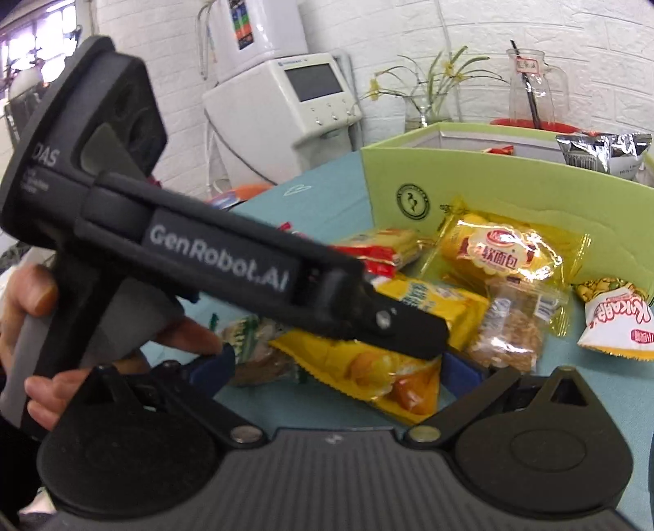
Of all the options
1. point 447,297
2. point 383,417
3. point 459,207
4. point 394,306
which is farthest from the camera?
point 459,207

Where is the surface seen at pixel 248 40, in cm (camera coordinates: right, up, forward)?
(-23.3, 60.8, 60.5)

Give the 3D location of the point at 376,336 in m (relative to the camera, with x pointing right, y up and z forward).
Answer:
(0.013, -0.022, 0.099)

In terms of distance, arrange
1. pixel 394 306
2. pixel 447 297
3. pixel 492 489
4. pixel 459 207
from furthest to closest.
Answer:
pixel 459 207
pixel 447 297
pixel 394 306
pixel 492 489

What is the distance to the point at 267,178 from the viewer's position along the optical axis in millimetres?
848

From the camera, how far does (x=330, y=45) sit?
710mm

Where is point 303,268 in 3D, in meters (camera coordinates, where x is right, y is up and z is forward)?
(-0.008, 0.001, 0.068)

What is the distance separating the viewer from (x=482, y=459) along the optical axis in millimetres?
44

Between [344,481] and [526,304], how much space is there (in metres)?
0.149

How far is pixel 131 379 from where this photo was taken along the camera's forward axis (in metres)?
0.072

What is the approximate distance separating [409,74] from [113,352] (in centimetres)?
79.2

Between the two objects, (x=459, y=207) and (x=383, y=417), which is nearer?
(x=383, y=417)

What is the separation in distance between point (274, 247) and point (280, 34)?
32.08 inches

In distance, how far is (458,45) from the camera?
50.4cm

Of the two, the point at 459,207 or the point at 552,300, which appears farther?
the point at 459,207

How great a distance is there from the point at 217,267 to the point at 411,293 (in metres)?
0.132

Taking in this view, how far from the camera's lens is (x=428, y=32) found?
20.69 inches

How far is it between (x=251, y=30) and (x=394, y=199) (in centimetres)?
68.7

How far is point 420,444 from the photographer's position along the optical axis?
54 mm

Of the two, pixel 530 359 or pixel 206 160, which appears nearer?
pixel 530 359

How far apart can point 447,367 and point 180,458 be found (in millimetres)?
106

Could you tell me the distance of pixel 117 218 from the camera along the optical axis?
0.062 meters

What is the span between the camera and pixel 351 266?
6.8 cm
